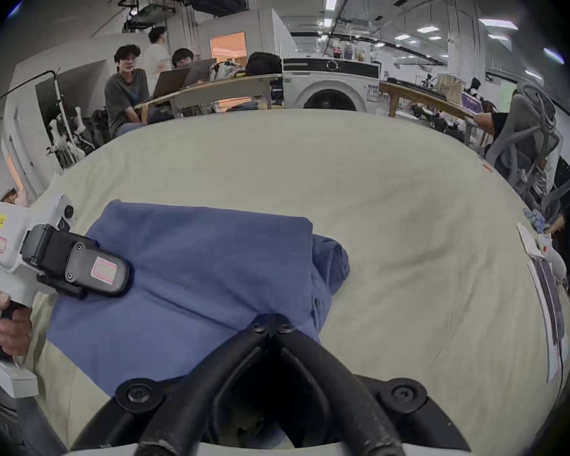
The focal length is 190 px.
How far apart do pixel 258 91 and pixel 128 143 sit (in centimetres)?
84.3

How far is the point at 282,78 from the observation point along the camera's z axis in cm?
92.1

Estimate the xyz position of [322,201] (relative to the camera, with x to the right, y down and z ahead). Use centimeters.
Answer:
(4.3, -3.1, 21.7)

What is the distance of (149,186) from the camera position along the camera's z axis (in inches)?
10.45

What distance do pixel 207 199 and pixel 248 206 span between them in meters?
0.058

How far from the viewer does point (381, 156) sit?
1.081ft

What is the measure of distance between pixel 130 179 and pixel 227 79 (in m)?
1.086

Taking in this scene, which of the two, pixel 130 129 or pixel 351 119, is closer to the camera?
pixel 351 119

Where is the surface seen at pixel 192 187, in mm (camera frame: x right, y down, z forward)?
(-133, -59, 250)

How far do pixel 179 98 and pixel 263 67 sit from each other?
0.676 metres

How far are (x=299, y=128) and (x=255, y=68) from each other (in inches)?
31.76

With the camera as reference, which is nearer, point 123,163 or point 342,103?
point 123,163

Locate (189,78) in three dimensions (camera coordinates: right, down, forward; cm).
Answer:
(-68.3, -113.3, 102.0)

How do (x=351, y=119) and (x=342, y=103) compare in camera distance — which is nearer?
(x=351, y=119)

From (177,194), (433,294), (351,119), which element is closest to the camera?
(433,294)

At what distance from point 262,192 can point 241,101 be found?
1.940 m

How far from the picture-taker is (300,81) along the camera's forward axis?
36.07 inches

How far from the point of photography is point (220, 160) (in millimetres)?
316

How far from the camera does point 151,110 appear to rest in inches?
43.39

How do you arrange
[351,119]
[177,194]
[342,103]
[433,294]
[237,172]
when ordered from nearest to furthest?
[433,294] → [177,194] → [237,172] → [351,119] → [342,103]

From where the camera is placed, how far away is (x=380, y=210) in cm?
20.5

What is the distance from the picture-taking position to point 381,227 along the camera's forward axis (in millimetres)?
186

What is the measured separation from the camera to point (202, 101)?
3.550 ft
